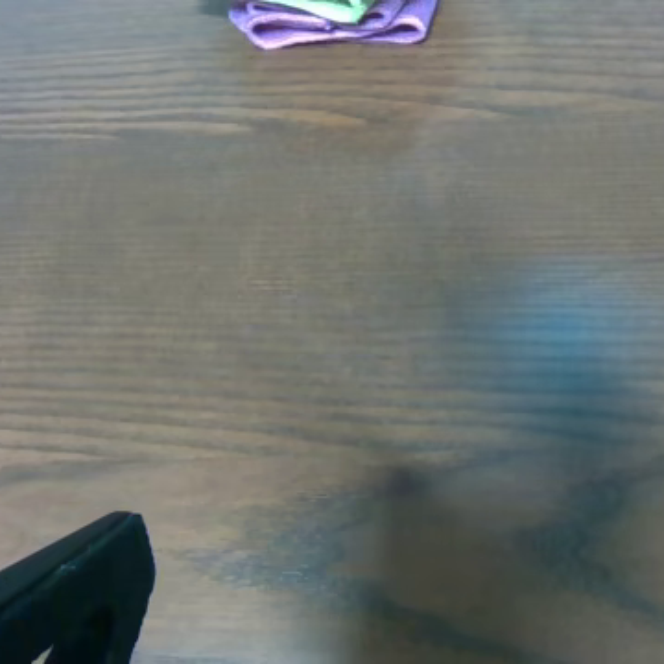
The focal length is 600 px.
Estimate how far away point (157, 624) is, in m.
0.20
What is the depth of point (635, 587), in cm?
19.5
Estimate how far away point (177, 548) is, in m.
0.21
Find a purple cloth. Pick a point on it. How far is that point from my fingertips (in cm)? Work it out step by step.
Where the fingertips would meet: at (414, 545), depth ≈ 9.5 cm
Purple cloth: at (294, 30), depth ≈ 34.1 cm
Forward = object depth - fingertip depth = 34.1 - 9.5 = 24.6 cm
Right of the fingertips ≈ -7.1 cm
Down from the fingertips ≈ -20.7 cm
Straight-line distance = √(forward² + right² + down²) = √(24.6² + (-7.1)² + (-20.7)²) = 32.9 cm
